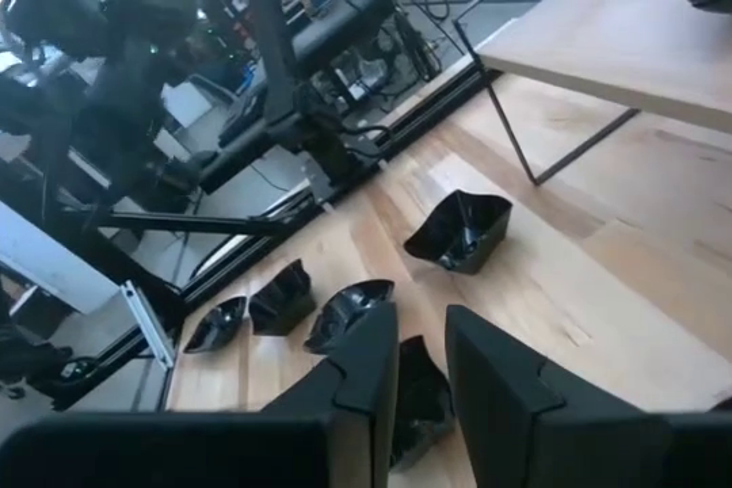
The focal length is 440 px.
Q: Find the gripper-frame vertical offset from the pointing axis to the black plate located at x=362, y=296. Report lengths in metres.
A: 0.145 m down.
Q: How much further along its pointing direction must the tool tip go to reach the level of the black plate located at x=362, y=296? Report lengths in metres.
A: About 0.297 m.
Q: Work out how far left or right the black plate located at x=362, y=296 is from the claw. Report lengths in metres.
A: 0.028 m left.
